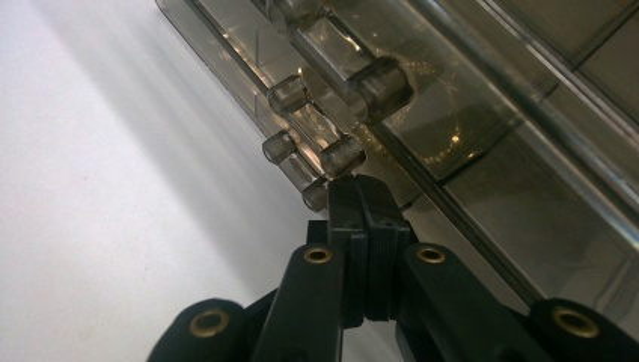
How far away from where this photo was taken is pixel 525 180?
60 mm

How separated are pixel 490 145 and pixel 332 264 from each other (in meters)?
0.037

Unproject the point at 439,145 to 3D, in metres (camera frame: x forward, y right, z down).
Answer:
(0.071, 0.026, -0.008)

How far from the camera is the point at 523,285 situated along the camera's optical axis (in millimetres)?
64

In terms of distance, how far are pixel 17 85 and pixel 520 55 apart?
18.8cm

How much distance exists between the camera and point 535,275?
6.2cm

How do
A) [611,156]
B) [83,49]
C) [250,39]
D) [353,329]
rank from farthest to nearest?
[83,49]
[353,329]
[250,39]
[611,156]

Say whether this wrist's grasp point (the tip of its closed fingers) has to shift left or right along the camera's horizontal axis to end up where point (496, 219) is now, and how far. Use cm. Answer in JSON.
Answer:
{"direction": "right", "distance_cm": 2.9}

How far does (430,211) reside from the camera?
0.247 ft

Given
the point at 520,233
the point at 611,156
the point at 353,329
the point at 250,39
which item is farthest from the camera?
the point at 353,329

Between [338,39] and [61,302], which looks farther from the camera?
[61,302]

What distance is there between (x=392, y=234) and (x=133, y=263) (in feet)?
0.349

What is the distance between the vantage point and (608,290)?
0.170 feet

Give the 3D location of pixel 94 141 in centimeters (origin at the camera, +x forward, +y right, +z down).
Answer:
(13.9, -9.6, -1.7)

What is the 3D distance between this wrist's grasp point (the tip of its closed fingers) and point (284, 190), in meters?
0.042

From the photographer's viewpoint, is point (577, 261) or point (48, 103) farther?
point (48, 103)

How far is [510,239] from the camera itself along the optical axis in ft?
0.231

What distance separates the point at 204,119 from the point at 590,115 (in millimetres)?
141

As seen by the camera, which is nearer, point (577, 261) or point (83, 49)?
point (577, 261)

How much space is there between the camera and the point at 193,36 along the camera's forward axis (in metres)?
0.149

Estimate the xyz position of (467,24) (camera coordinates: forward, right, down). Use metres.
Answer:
(0.052, 0.024, -0.025)

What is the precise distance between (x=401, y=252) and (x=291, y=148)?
2.70 inches

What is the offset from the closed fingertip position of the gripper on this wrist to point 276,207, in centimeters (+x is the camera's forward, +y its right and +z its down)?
(3.1, -2.8, 0.5)

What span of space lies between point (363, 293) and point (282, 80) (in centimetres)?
7.1

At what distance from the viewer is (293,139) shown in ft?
0.375

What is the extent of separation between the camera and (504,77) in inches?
2.01

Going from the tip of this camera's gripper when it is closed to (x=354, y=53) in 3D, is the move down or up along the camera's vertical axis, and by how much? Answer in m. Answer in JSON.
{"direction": "up", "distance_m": 0.033}
